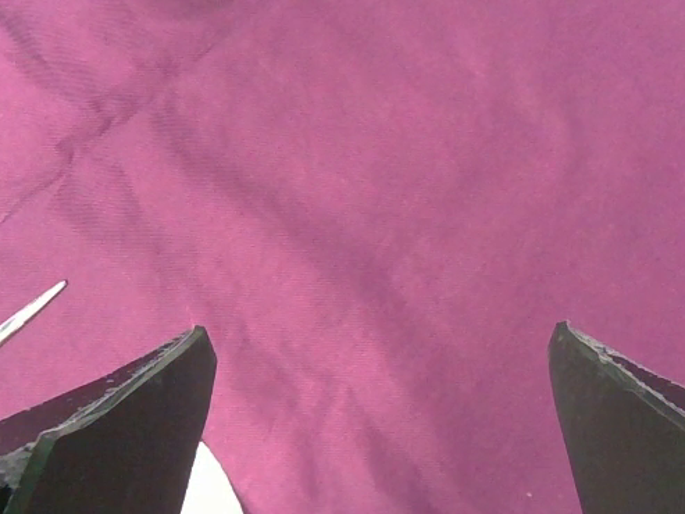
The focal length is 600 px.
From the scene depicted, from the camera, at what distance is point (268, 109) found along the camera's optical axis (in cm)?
30.2

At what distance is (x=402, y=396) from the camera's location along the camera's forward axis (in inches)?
10.67

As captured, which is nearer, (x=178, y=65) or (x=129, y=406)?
(x=129, y=406)

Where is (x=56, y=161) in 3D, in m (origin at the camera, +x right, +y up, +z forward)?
(-0.139, 0.046, 0.304)

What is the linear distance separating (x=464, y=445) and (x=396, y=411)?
34 millimetres

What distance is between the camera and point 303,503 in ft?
0.868

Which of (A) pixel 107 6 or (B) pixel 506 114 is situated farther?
(A) pixel 107 6

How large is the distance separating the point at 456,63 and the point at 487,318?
0.424 ft

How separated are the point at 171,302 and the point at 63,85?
125 mm

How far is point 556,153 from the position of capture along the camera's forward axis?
289 millimetres

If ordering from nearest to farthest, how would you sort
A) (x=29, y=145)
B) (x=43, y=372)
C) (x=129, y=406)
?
(x=129, y=406) → (x=43, y=372) → (x=29, y=145)

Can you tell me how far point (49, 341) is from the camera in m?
0.287

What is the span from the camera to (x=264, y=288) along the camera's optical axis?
0.285 metres

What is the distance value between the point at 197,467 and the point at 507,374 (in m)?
0.146

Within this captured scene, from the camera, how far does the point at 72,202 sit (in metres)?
0.299

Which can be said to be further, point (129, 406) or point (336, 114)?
point (336, 114)

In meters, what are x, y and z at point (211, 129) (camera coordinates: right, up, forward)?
(-0.063, 0.062, 0.302)

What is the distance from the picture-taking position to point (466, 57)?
30.2 centimetres

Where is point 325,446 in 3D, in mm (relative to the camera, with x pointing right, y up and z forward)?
(-7, -85, 269)

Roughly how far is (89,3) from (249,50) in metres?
0.087

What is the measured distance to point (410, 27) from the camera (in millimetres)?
307

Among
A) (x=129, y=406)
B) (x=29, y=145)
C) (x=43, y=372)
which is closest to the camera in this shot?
(x=129, y=406)

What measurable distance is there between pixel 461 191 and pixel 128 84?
174mm
